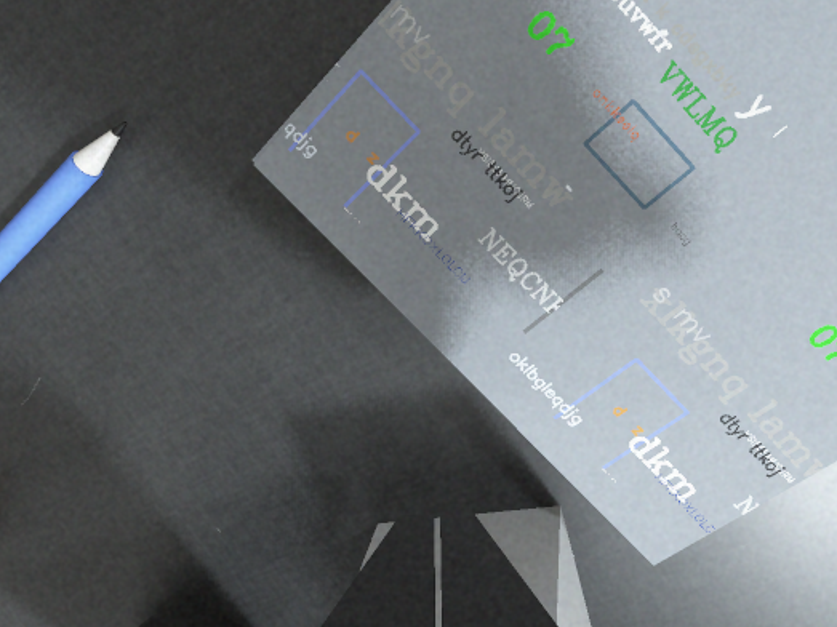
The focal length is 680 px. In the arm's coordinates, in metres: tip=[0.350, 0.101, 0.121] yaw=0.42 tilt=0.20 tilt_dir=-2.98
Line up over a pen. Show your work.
Pen: at (18, 239)
Going straight down, the gripper lands at: (472, 398)
Gap right in the image ≈ -0.110 m
Gap up in the image ≈ 0.036 m
Image right, in the arm's axes = (cos(yaw), sin(yaw)) = (cos(0.42), sin(0.42)) = (0.913, 0.408)
Image up, in the arm's axes = (-sin(yaw), cos(yaw)) = (-0.408, 0.913)
Move = gap right * image right + gap up * image up = -0.110 * (0.913, 0.408) + 0.036 * (-0.408, 0.913) = (-0.115, -0.012) m
New position = tip + move = (0.350, 0.101) + (-0.115, -0.012) = (0.235, 0.089) m
Distance to move = sqrt((-0.115)^2 + (-0.012)^2) = 0.116 m
Already lined up (within 0.02 m)? 0.116 >= 0.02, so no
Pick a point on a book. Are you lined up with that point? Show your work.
Book: at (660, 178)
Going straight down, the gripper lands at: (472, 398)
Gap right in the image ≈ 0.035 m
Gap up in the image ≈ 0.059 m
Image right, in the arm's axes = (cos(yaw), sin(yaw)) = (cos(0.42), sin(0.42)) = (0.913, 0.408)
Image up, in the arm's axes = (-sin(yaw), cos(yaw)) = (-0.408, 0.913)
Move = gap right * image right + gap up * image up = 0.035 * (0.913, 0.408) + 0.059 * (-0.408, 0.913) = (0.008, 0.068) m
New position = tip + move = (0.350, 0.101) + (0.008, 0.068) = (0.358, 0.169) m
Distance to move = sqrt(0.008^2 + 0.068^2) = 0.068 m
Lined up (within 0.02 m)? 0.068 >= 0.02, so no
